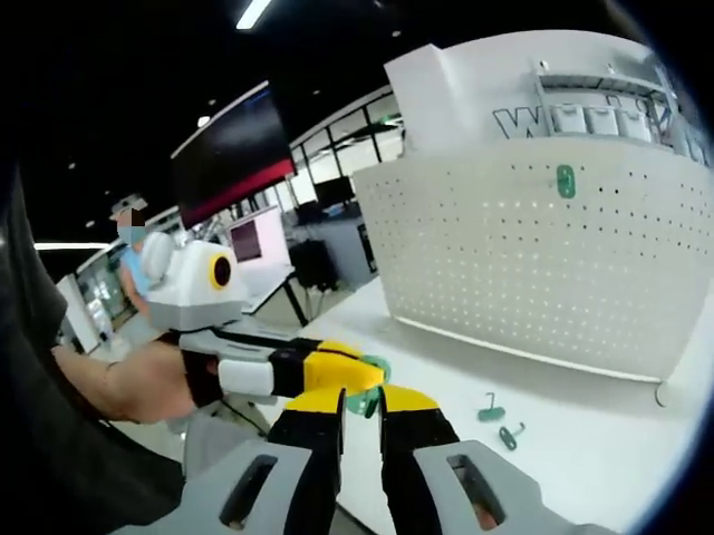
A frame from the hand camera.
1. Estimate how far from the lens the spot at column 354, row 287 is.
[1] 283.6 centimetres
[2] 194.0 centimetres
1
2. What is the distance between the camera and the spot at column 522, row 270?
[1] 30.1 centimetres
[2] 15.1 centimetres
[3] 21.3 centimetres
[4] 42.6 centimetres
1
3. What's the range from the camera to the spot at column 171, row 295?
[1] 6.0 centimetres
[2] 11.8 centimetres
2
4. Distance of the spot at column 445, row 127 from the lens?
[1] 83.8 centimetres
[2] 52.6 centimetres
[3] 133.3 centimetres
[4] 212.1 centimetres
4
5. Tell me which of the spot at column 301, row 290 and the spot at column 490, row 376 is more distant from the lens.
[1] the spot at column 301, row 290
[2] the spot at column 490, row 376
1
